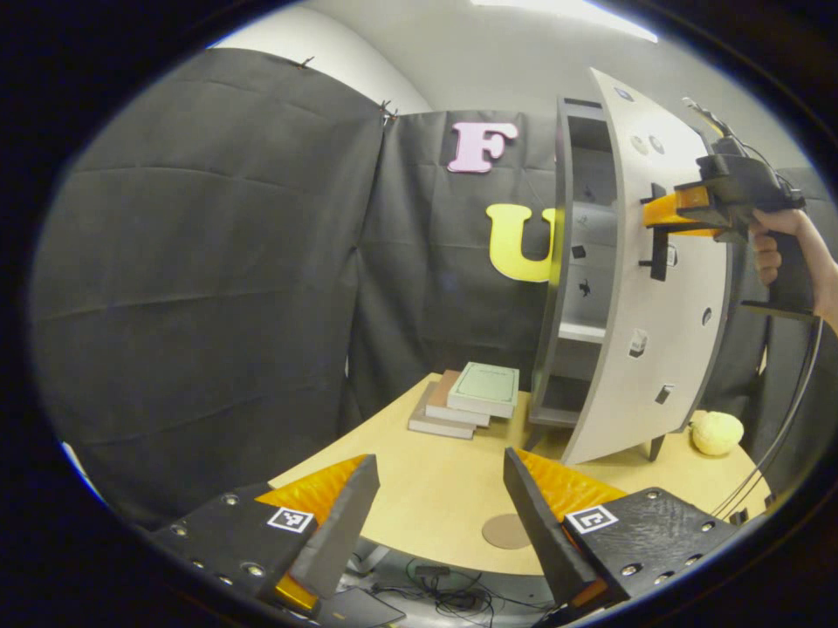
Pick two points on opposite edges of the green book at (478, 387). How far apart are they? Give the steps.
Real size ≈ 16.9 cm
Edges: (454, 383), (518, 394)
Size in the image = √((518 − 454)² + (394 − 383)²) = 65 px
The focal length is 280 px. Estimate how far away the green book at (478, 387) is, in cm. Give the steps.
Depth = focal length × real size ÷ size in the image = 280 × 16.9 ÷ 65 = 72.8 cm
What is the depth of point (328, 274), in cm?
94.6
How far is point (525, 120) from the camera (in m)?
0.87
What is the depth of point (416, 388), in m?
0.92
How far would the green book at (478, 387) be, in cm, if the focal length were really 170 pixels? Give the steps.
Depth = focal length × real size ÷ size in the image = 170 × 16.9 ÷ 65 = 44.2 cm
